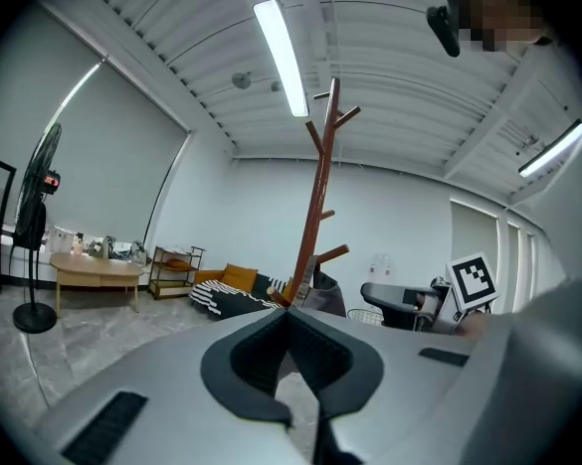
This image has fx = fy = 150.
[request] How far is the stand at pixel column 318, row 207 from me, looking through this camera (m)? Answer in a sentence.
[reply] The z-distance from the camera to the stand at pixel column 318, row 207 is 0.35 meters.
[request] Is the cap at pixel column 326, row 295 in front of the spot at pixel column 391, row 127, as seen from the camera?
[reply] yes
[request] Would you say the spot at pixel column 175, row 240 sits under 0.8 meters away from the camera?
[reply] no
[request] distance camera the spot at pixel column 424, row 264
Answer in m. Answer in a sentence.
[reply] The camera sees the spot at pixel column 424, row 264 at a depth of 1.68 meters.
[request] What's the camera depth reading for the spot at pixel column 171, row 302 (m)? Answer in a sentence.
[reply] The depth of the spot at pixel column 171, row 302 is 1.55 meters.
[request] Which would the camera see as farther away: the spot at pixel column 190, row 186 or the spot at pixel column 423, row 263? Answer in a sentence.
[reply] Between the spot at pixel column 190, row 186 and the spot at pixel column 423, row 263, the object deeper in the scene is the spot at pixel column 190, row 186.
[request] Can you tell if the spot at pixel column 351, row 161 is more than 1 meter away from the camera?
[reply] yes
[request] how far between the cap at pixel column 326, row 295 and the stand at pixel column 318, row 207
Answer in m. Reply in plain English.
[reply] Straight-line distance, the cap at pixel column 326, row 295 to the stand at pixel column 318, row 207: 0.20 meters.
